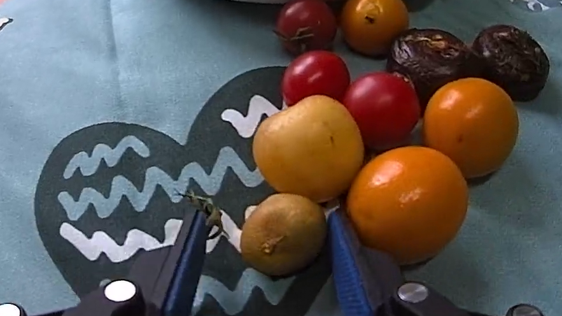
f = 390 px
**Question:** If I stand where the camera is, which way do I move my hand to go from the orange @ (407, 204) to the large yellow fruit @ (307, 149), left or right?
**Answer:** Left

**Question:** A bar sliding in from the left side of the image would reach which one last, the orange @ (407, 204) or the large yellow fruit @ (307, 149)?
**Answer:** The orange

